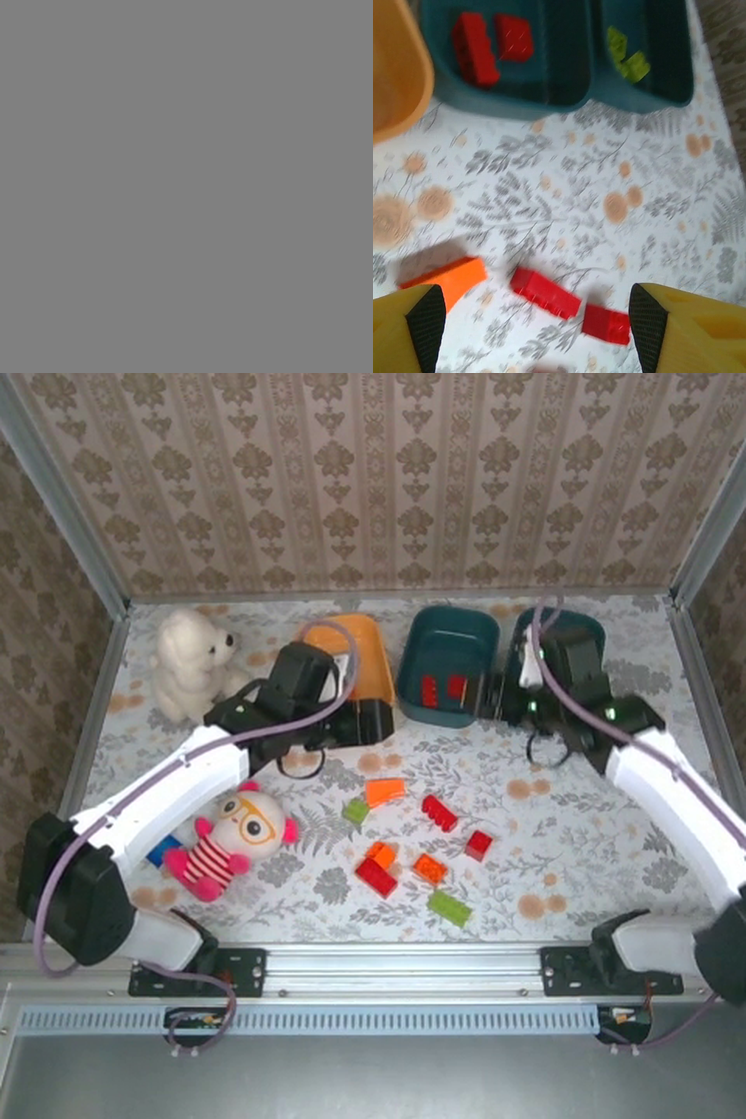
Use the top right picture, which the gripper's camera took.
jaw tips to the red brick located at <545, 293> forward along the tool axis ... 13 cm.
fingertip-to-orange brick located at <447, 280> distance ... 16 cm.
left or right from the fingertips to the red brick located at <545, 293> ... Right.
